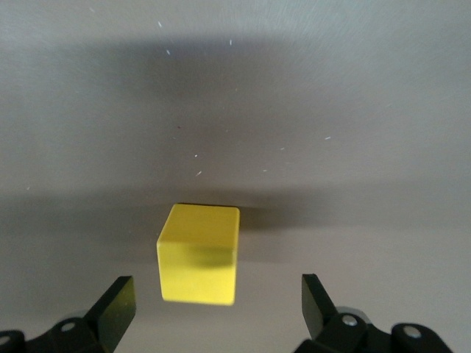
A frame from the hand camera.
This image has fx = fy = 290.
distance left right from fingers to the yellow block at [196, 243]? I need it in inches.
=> left: 0.6
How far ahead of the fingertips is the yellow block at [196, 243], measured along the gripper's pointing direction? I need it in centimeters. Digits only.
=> 2.1
